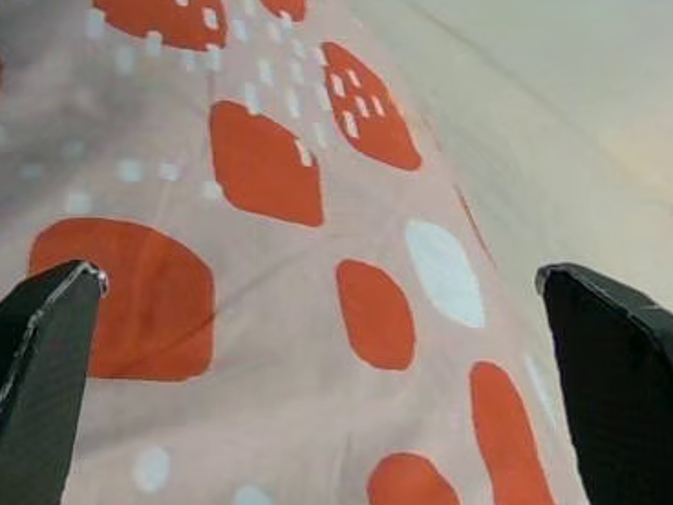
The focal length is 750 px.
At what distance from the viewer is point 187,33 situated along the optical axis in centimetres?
31.8

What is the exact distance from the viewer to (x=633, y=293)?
0.101m

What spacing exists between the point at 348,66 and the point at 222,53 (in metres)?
0.096

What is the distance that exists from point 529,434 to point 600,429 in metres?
0.209

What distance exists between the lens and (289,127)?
0.322 meters

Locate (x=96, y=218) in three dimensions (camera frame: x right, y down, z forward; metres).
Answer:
(-0.075, -0.011, 0.227)

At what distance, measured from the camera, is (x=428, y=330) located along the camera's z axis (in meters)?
0.294

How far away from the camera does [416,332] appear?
0.287 m

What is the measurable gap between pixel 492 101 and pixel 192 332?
29.16 inches

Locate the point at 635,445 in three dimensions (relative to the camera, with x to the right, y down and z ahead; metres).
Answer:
(0.034, 0.022, 0.090)

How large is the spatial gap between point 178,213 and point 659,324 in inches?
7.10

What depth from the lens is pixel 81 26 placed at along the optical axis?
28.7cm

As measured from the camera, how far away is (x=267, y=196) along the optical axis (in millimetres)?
279

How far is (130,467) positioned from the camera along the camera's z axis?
7.15 inches

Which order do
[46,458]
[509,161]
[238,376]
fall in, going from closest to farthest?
[46,458]
[238,376]
[509,161]

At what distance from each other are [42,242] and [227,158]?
86 millimetres

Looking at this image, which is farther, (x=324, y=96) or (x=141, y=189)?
(x=324, y=96)

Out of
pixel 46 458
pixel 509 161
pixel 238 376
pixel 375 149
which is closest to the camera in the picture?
pixel 46 458

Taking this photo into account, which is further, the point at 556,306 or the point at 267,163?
the point at 267,163

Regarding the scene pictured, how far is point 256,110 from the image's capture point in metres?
0.311

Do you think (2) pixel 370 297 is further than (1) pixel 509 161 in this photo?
No

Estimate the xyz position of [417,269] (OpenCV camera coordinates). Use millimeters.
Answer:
(33, 7, 317)

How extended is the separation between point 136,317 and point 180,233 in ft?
0.126
